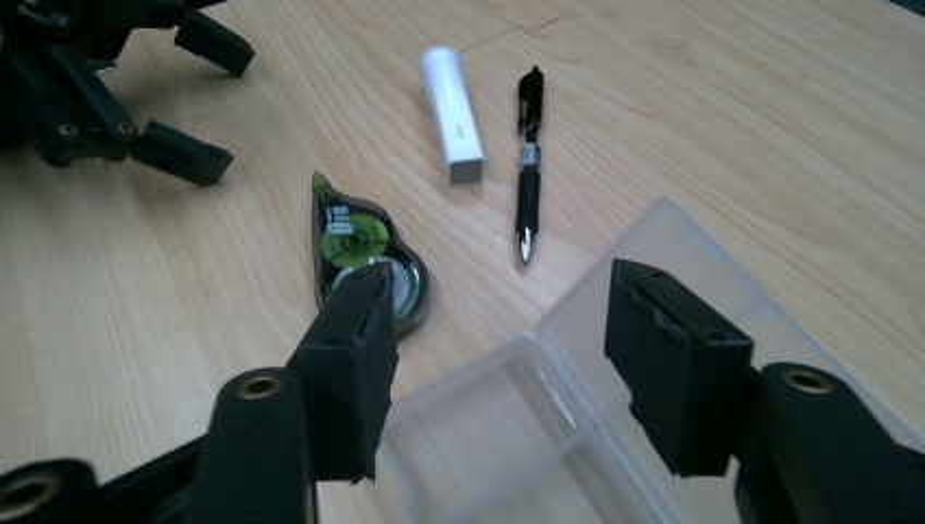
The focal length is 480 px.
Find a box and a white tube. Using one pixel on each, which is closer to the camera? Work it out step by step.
Box: at (568, 435), depth ≈ 18.5 cm
White tube: at (454, 108), depth ≈ 25.6 cm
Compare the depths: 18.5 < 25.6
Answer: box
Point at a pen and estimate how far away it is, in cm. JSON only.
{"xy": [529, 164], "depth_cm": 24.9}
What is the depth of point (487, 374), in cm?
19.8
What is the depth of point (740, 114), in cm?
28.6
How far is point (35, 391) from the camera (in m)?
0.19
